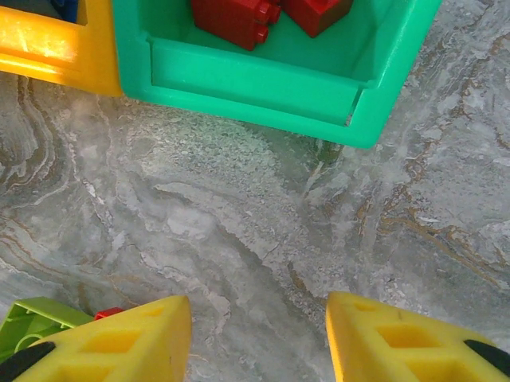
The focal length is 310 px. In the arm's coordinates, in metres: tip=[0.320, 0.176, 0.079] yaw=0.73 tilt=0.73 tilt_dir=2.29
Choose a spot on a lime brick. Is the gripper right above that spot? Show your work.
Lime brick: pixel (32, 322)
Spot straight below the gripper: (258, 299)
Offset right in the image ≈ -0.099 m
Offset up in the image ≈ -0.007 m
Image right, in the arm's axes = (cos(yaw), sin(yaw)) = (cos(0.73), sin(0.73)) = (0.745, 0.667)
Image up, in the arm's axes = (-sin(yaw), cos(yaw)) = (-0.667, 0.745)
Move = offset right * image right + offset up * image up = -0.099 * (0.745, 0.667) + (-0.007) * (-0.667, 0.745) = (-0.069, -0.071) m
New position = tip + move = (0.320, 0.176) + (-0.069, -0.071) = (0.251, 0.105) m
Length of the move = sqrt((-0.069)^2 + (-0.071)^2) = 0.099 m
Lined up (within 0.02 m)? 0.099 >= 0.02, so no
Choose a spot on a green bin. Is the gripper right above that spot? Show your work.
Green bin: pixel (263, 79)
Spot straight below the gripper: (258, 299)
Offset right in the image ≈ 0.004 m
Offset up in the image ≈ 0.092 m
Image right, in the arm's axes = (cos(yaw), sin(yaw)) = (cos(0.73), sin(0.73)) = (0.745, 0.667)
Image up, in the arm's axes = (-sin(yaw), cos(yaw)) = (-0.667, 0.745)
Move = offset right * image right + offset up * image up = 0.004 * (0.745, 0.667) + 0.092 * (-0.667, 0.745) = (-0.058, 0.071) m
New position = tip + move = (0.320, 0.176) + (-0.058, 0.071) = (0.262, 0.247) m
Length of the move = sqrt((-0.058)^2 + 0.071^2) = 0.092 m
Lined up (within 0.02 m)? 0.092 >= 0.02, so no
